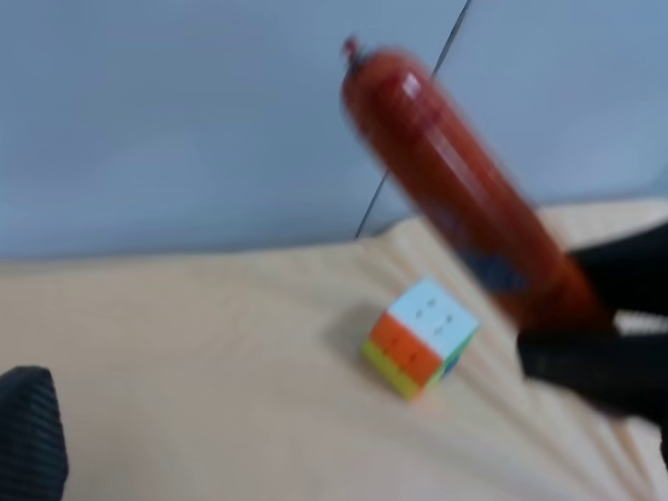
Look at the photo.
What is the distance between the camera and the surface at <128, 257> in cm? Tell me briefly. 57.6 cm, roughly.
Which is nearer in depth, the stick at <460, 190> or the surface at <160, 52>? Answer in a sentence. The stick at <460, 190> is closest.
Which is the more faraway one, the surface at <279, 352> or the surface at <82, 88>? Tell me briefly. The surface at <279, 352>, by depth.
Which is closest to the camera between the surface at <657, 130> and the surface at <0, 328>? Answer in a sentence. The surface at <0, 328> is the nearer one.
What depth does the camera see the surface at <206, 239> at in cm? Tell me briefly. 62.1 cm from the camera.
